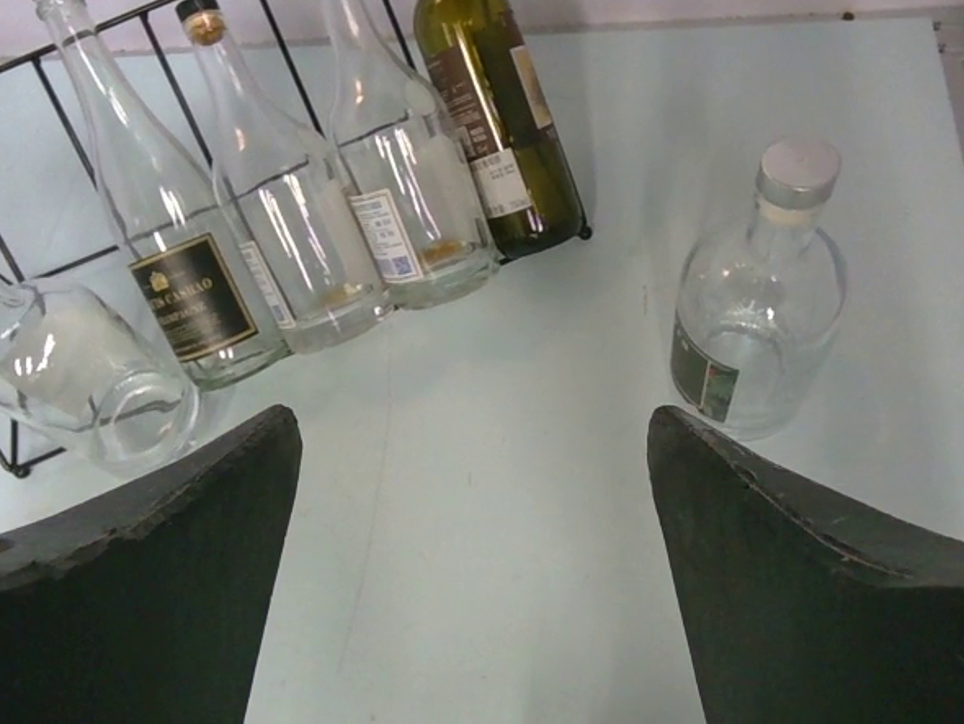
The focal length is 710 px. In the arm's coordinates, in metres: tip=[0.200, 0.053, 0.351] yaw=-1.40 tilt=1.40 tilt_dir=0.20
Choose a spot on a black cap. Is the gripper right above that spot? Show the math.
Black cap: pixel (200, 4)
Where the gripper would land: (581, 622)
Error right in the picture ≈ -0.210 m
Error up in the picture ≈ 0.367 m
Picture right, in the arm's axes = (cos(yaw), sin(yaw)) = (cos(-1.40), sin(-1.40)) = (0.170, -0.985)
Picture up, in the arm's axes = (-sin(yaw), cos(yaw)) = (0.985, 0.170)
Move = error right × picture right + error up × picture up = -0.210 × (0.170, -0.985) + 0.367 × (0.985, 0.170) = (0.326, 0.269) m
Goal = tip + move = (0.200, 0.053) + (0.326, 0.269) = (0.526, 0.322) m
Distance to move = √(0.326² + 0.269²) = 0.423 m
Lined up (within 0.02 m)? 0.423 ≥ 0.02, so no
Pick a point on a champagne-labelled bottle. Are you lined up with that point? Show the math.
Champagne-labelled bottle: pixel (180, 241)
Where the gripper would land: (581, 622)
Error right in the picture ≈ -0.252 m
Error up in the picture ≈ 0.242 m
Picture right, in the arm's axes = (cos(yaw), sin(yaw)) = (cos(-1.40), sin(-1.40)) = (0.170, -0.985)
Picture up, in the arm's axes = (-sin(yaw), cos(yaw)) = (0.985, 0.170)
Move = error right × picture right + error up × picture up = -0.252 × (0.170, -0.985) + 0.242 × (0.985, 0.170) = (0.196, 0.289) m
Goal = tip + move = (0.200, 0.053) + (0.196, 0.289) = (0.396, 0.342) m
Distance to move = √(0.196² + 0.289²) = 0.349 m
Lined up (within 0.02 m)? 0.349 ≥ 0.02, so no
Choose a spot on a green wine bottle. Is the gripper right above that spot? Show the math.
Green wine bottle: pixel (469, 38)
Where the gripper would land: (581, 622)
Error right in the picture ≈ -0.038 m
Error up in the picture ≈ 0.367 m
Picture right, in the arm's axes = (cos(yaw), sin(yaw)) = (cos(-1.40), sin(-1.40)) = (0.170, -0.985)
Picture up, in the arm's axes = (-sin(yaw), cos(yaw)) = (0.985, 0.170)
Move = error right × picture right + error up × picture up = -0.038 × (0.170, -0.985) + 0.367 × (0.985, 0.170) = (0.355, 0.100) m
Goal = tip + move = (0.200, 0.053) + (0.355, 0.100) = (0.555, 0.153) m
Distance to move = √(0.355² + 0.100²) = 0.369 m
Lined up (within 0.02 m)? 0.369 ≥ 0.02, so no
